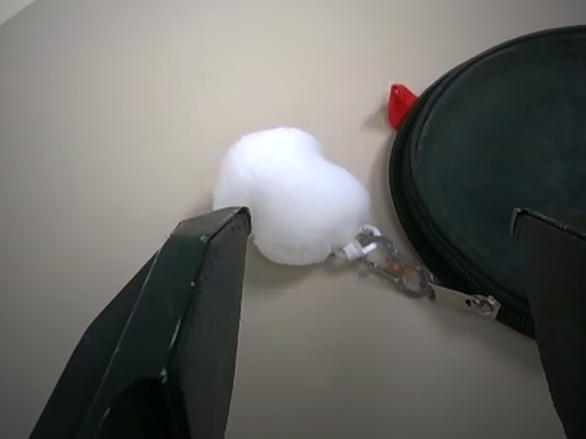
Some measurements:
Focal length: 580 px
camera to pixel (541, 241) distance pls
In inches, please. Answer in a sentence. It's 3.6 inches away.
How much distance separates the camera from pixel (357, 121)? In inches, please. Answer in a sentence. Pixel (357, 121) sits about 9.9 inches away.
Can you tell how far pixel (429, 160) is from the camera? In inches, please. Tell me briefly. Close to 8.7 inches.
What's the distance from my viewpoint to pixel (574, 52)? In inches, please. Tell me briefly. Roughly 9.7 inches.
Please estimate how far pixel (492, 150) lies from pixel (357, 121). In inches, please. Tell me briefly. roughly 2.4 inches
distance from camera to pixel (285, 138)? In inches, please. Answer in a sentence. The depth is 7.9 inches.
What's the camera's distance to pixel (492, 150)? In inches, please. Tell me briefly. Maybe 8.7 inches.
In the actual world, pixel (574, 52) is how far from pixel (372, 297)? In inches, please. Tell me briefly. Around 6.0 inches.
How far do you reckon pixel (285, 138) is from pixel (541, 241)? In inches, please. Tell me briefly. Around 4.8 inches.
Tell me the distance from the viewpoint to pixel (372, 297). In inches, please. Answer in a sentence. It's roughly 7.8 inches from the lens.
